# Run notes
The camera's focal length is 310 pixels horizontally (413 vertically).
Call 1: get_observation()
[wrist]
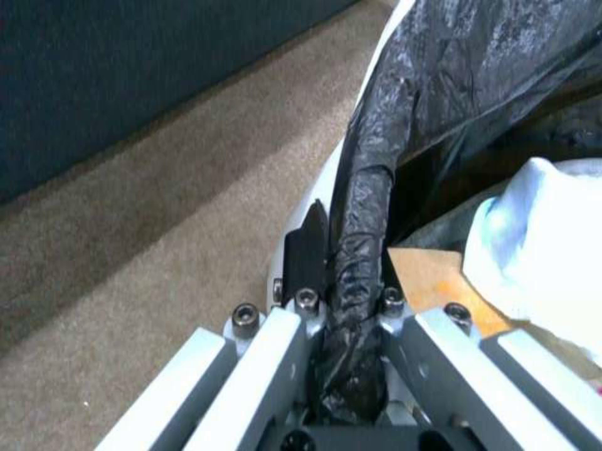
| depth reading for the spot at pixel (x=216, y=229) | 435 mm |
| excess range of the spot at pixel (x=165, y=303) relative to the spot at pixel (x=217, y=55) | 122 mm |
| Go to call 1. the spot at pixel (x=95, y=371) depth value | 342 mm |
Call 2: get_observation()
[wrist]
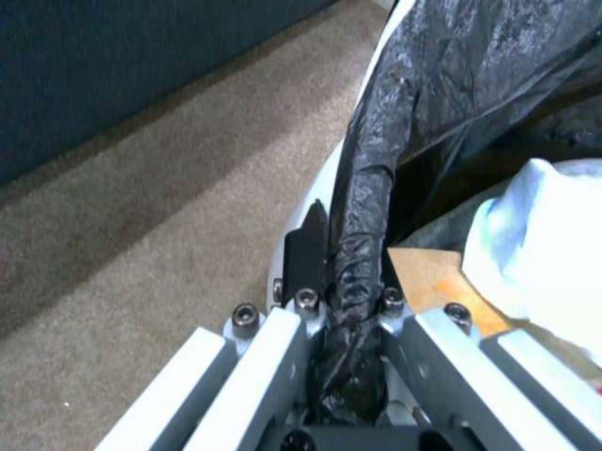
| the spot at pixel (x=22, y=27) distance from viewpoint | 167 mm |
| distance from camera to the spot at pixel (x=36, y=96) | 191 mm |
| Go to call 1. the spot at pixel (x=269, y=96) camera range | 542 mm |
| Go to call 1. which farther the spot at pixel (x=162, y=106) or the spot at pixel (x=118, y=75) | the spot at pixel (x=162, y=106) |
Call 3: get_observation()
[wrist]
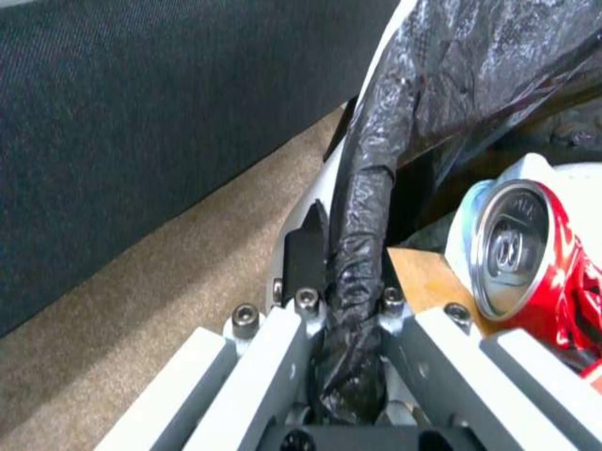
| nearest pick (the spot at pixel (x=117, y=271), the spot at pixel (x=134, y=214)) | the spot at pixel (x=134, y=214) |
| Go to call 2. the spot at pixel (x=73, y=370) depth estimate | 336 mm |
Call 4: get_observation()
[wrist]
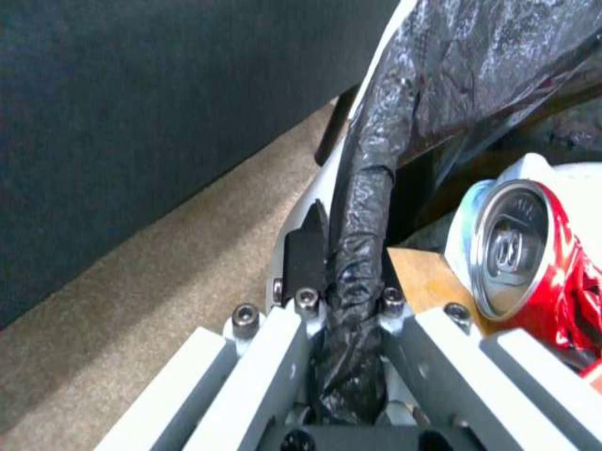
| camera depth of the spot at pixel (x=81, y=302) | 373 mm |
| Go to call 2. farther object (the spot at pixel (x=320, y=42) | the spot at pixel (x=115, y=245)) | the spot at pixel (x=320, y=42) |
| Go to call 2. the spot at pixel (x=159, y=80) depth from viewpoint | 251 mm |
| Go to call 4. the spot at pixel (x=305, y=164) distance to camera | 553 mm |
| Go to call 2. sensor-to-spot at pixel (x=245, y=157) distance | 488 mm |
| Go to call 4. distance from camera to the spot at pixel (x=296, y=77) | 254 mm |
